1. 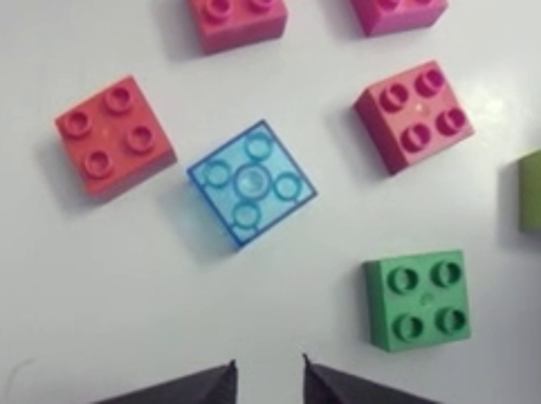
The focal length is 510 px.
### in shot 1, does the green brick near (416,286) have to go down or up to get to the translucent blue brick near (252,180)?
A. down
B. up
B

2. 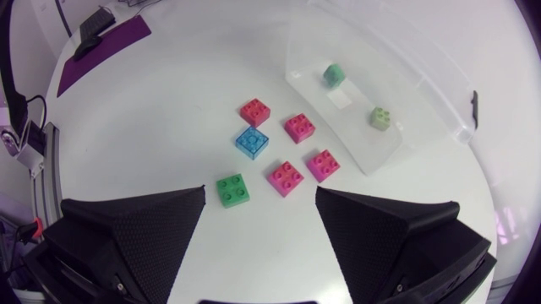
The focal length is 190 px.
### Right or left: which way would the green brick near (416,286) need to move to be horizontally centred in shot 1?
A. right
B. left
B

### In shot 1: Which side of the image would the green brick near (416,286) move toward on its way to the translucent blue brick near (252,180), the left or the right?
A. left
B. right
A

